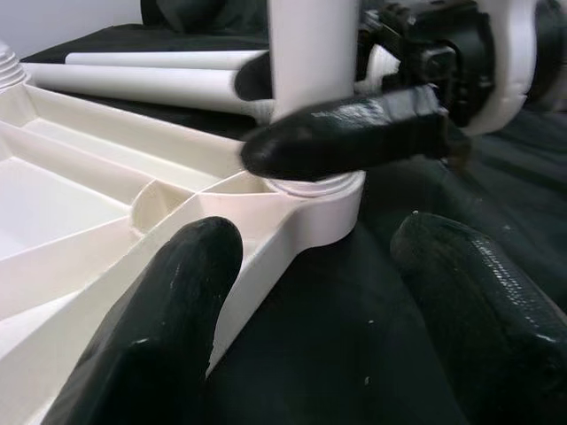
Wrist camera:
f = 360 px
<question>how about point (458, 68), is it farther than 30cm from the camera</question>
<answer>No.</answer>
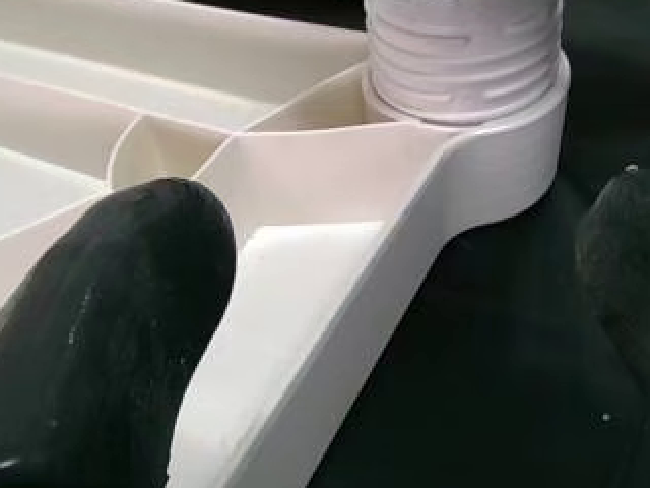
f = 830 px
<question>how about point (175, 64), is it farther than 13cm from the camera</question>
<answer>Yes.</answer>
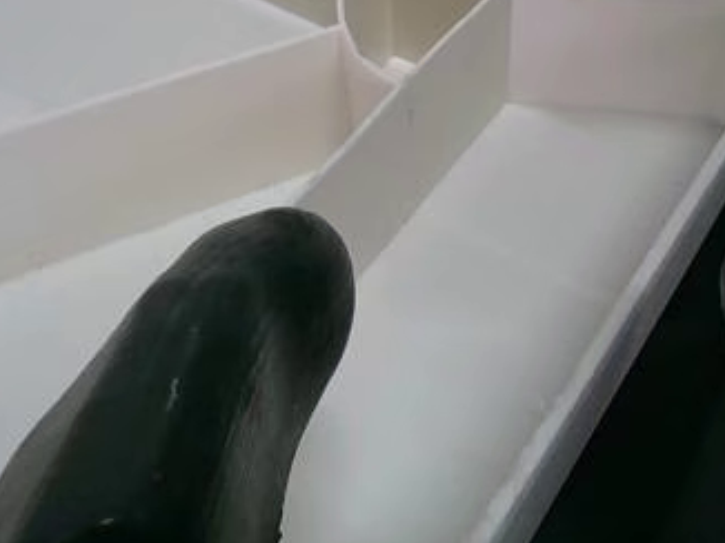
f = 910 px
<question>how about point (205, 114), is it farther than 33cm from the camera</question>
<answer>No.</answer>
